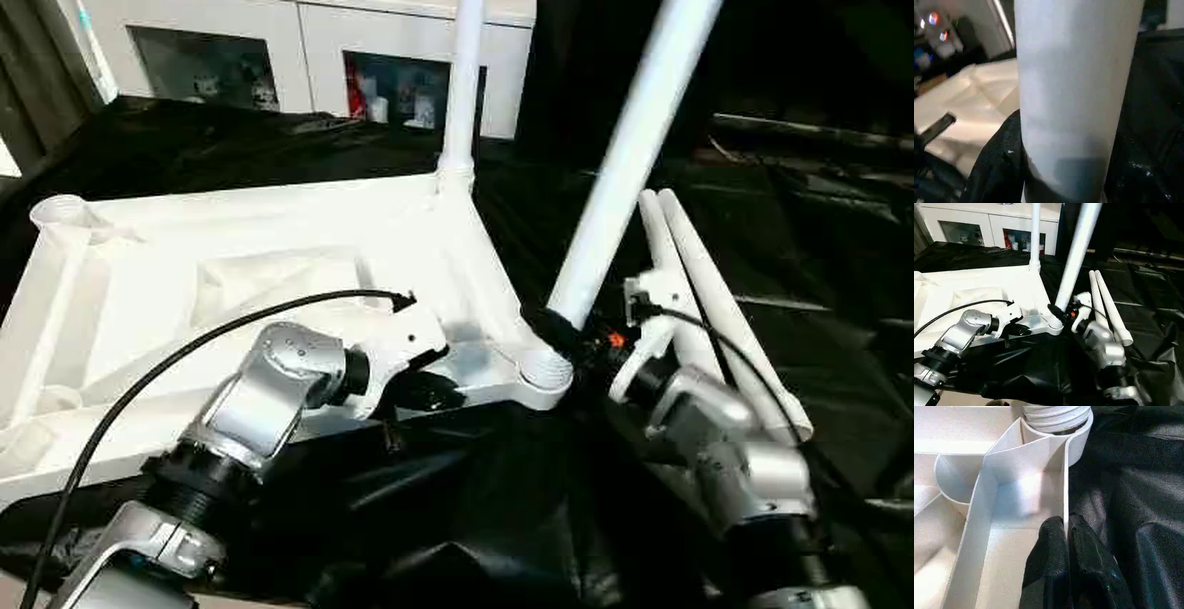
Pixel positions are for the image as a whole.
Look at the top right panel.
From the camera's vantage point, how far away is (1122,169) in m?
0.066

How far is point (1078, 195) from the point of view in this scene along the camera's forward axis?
7.1 centimetres

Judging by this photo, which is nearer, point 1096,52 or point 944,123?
point 1096,52

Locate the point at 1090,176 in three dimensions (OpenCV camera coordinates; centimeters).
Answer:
(1.7, 3.0, 6.7)

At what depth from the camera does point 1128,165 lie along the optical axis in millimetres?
63

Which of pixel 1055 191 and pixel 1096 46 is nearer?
pixel 1096 46

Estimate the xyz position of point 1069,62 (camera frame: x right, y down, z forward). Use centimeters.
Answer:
(0.6, -1.1, 4.7)

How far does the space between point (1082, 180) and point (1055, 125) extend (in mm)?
29

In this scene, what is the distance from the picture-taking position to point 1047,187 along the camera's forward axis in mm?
71

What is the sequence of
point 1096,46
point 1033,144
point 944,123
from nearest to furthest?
point 1096,46
point 1033,144
point 944,123

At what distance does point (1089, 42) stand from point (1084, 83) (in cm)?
1.2

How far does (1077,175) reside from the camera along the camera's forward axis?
6.6 centimetres

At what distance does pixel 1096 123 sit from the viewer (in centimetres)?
5.7

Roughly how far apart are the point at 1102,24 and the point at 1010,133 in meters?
0.056

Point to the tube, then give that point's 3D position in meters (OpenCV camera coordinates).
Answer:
(1074,84), at (0.008, -0.005, 0.050)

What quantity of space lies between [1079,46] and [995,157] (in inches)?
1.96

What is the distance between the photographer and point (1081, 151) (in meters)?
0.061

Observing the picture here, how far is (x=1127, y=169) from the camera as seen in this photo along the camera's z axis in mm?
64
